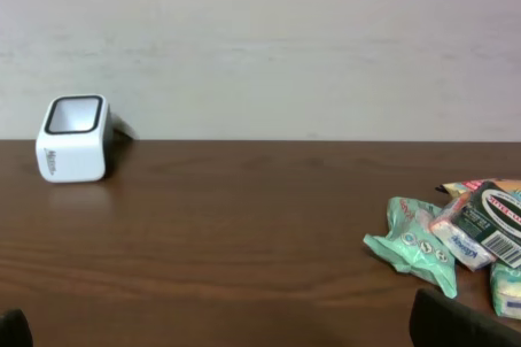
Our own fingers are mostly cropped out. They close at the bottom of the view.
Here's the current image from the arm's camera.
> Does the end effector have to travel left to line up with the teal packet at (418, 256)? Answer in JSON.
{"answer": false}
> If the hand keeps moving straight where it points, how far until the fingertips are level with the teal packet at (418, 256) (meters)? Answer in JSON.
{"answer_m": 0.205}
